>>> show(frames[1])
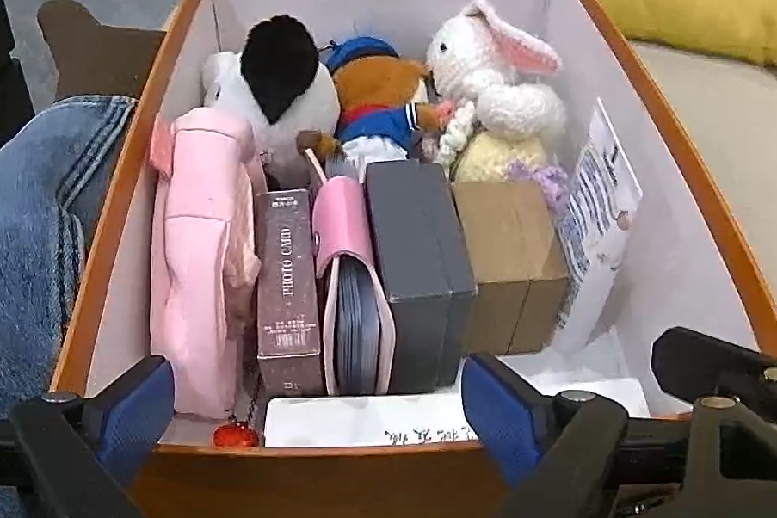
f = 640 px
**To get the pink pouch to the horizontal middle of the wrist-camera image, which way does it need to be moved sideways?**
right

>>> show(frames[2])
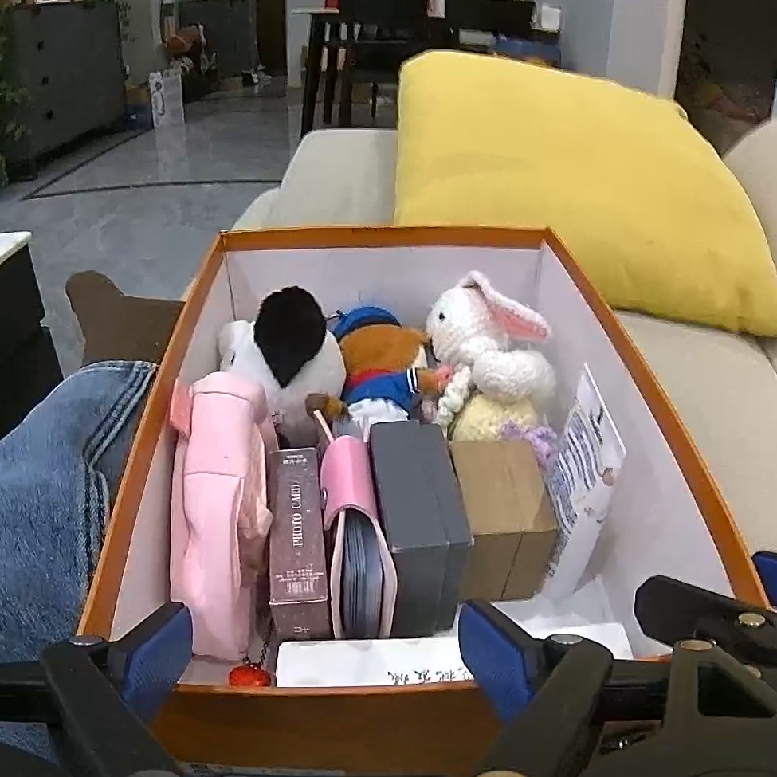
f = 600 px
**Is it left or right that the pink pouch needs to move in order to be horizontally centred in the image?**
right

